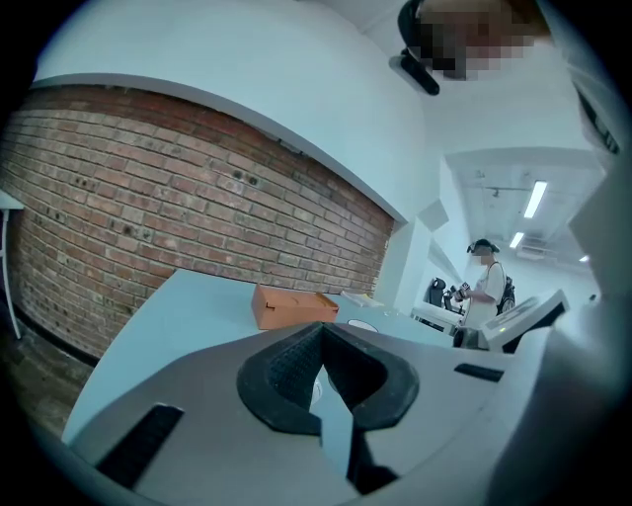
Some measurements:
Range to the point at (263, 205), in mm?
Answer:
About 616 millimetres.
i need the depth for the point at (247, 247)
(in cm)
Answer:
About 60.9 centimetres.
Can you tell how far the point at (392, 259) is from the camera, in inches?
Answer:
About 42.9 inches.
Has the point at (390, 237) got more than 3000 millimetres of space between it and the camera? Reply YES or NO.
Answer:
NO.
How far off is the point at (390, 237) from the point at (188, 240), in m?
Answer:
About 1.294 metres.
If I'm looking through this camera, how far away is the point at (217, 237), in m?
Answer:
About 0.538 metres.
